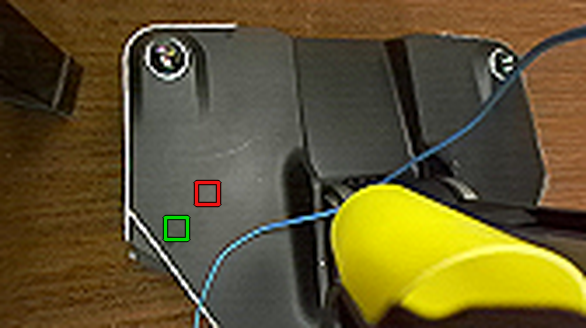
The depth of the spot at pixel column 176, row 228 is 0.38 m.
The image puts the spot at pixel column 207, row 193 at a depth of 0.40 m.
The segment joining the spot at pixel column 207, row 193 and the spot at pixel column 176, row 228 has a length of 0.05 m.
